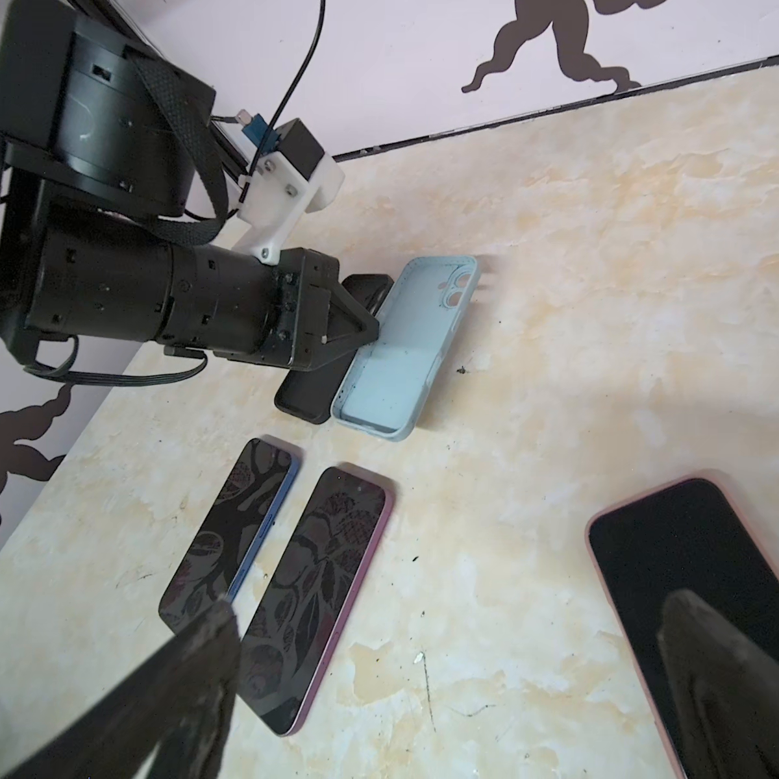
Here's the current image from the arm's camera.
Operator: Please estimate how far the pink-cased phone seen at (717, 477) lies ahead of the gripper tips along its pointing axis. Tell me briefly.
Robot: Close to 4.6 inches.
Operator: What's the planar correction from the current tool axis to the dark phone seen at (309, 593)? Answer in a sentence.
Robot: Move the gripper 3.6 inches left and 6.7 inches down.
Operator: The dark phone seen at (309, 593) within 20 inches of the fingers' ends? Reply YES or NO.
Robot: YES
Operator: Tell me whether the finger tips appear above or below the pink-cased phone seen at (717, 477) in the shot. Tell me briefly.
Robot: The finger tips appear below the pink-cased phone seen at (717, 477) in the shot.
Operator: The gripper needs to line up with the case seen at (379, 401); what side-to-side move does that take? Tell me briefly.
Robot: About 1.9 inches left, I think.
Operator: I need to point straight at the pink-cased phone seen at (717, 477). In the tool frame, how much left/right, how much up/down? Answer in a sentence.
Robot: It's 5.6 inches right and 2.5 inches down.
